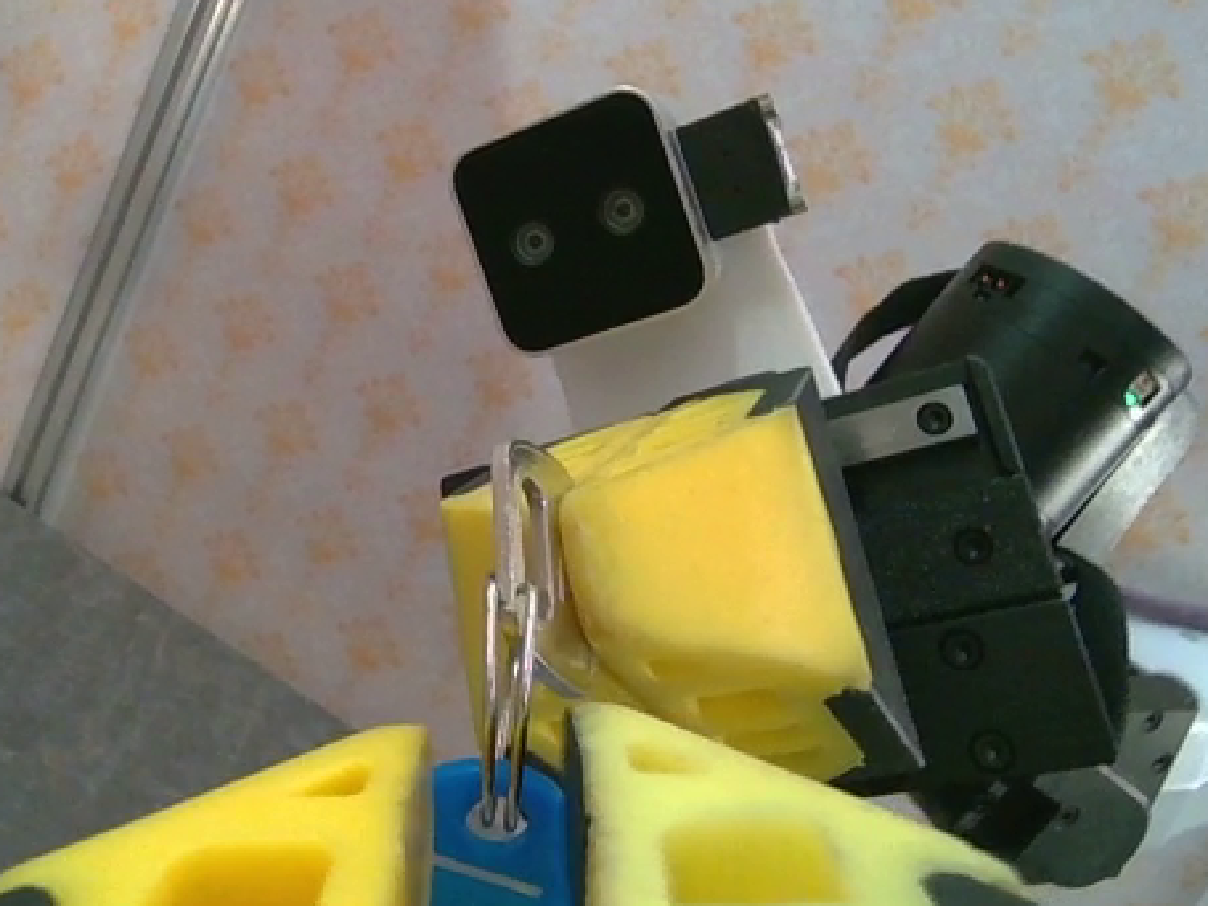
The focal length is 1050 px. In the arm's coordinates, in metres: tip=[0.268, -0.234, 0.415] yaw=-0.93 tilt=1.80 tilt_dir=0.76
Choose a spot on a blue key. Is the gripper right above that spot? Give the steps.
Blue key: pixel (491, 894)
Spot straight below the gripper: (508, 767)
Error right in the picture ≈ 0.003 m
Error up in the picture ≈ -0.003 m
Picture right, in the arm's axes = (cos(yaw), sin(yaw)) = (cos(-0.93), sin(-0.93)) = (0.598, -0.802)
Picture up, in the arm's axes = (-sin(yaw), cos(yaw)) = (0.802, 0.598)
Move = error right × picture right + error up × picture up = 0.003 × (0.598, -0.802) + (-0.003) × (0.802, 0.598) = (-0.001, -0.004) m
Goal = tip + move = (0.268, -0.234) + (-0.001, -0.004) = (0.267, -0.238) m
Distance to move = √((-0.001)² + (-0.004)²) = 0.004 m
Lined up (within 0.02 m)? 0.004 < 0.02, so yes
